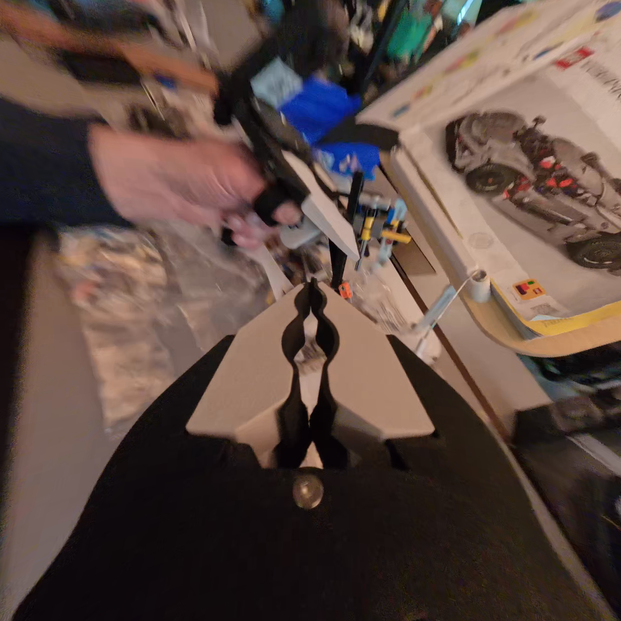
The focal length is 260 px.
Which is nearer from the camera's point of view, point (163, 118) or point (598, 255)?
point (598, 255)

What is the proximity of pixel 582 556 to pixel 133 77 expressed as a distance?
0.965 metres

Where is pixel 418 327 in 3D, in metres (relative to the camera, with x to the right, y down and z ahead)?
(0.153, 0.024, 0.372)

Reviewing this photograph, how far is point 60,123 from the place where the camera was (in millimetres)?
212

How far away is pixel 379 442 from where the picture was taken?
0.063m

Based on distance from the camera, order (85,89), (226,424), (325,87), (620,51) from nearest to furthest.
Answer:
(226,424), (620,51), (85,89), (325,87)

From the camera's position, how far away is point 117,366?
24.1 cm

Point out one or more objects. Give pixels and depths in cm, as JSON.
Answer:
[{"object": "lego box", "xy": [524, 174], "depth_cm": 24.5}, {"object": "black axle", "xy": [337, 268], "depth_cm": 24.0}]

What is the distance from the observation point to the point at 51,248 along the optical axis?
0.274 metres

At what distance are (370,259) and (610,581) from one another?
491mm

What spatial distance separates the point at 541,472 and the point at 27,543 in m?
0.517

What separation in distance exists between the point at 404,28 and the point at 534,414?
303.1cm

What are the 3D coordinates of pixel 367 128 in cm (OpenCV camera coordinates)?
(8.6, -27.4, 39.2)

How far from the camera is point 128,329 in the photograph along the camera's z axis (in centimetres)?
26.2

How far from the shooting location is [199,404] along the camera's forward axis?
0.070 meters

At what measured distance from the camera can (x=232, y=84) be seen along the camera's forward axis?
210 mm

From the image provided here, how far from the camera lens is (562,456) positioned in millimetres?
318

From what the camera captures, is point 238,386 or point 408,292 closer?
point 238,386
